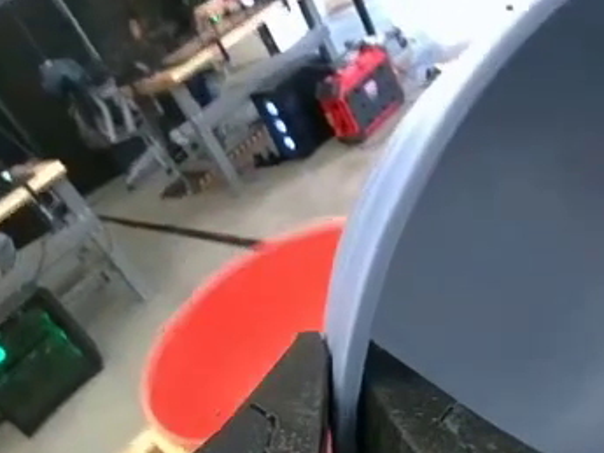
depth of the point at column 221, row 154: 12.1 ft
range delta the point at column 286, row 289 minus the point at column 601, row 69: 0.7 ft
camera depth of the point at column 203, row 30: 11.4 ft
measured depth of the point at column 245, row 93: 11.8 ft
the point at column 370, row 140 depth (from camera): 11.3 ft
